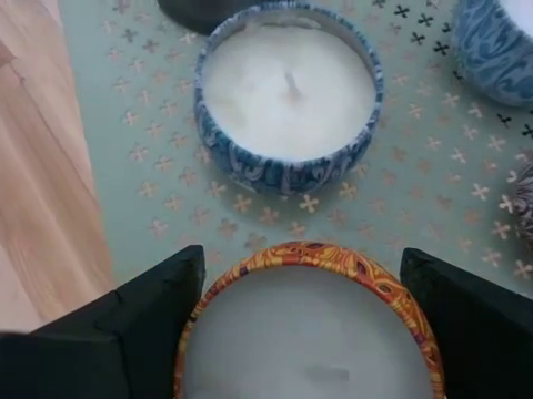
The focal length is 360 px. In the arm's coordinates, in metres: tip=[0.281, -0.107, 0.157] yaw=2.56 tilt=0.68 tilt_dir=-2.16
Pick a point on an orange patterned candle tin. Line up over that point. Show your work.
Orange patterned candle tin: at (308, 323)
Going straight down, the gripper lands at: (303, 262)
Offset right in the image ≈ -0.002 m
Offset up in the image ≈ -0.017 m
Image right, in the arm's axes = (cos(yaw), sin(yaw)) = (cos(2.56), sin(2.56)) = (-0.836, 0.549)
Image up, in the arm's axes = (-sin(yaw), cos(yaw)) = (-0.549, -0.836)
Move = offset right × image right + offset up × image up = -0.002 × (-0.836, 0.549) + (-0.017) × (-0.549, -0.836) = (0.011, 0.013) m
Goal = tip + move = (0.281, -0.107) + (0.011, 0.013) = (0.292, -0.094) m
Distance to move = √(0.011² + 0.013²) = 0.017 m
Lined up already (within 0.02 m)? 0.017 < 0.02, so yes
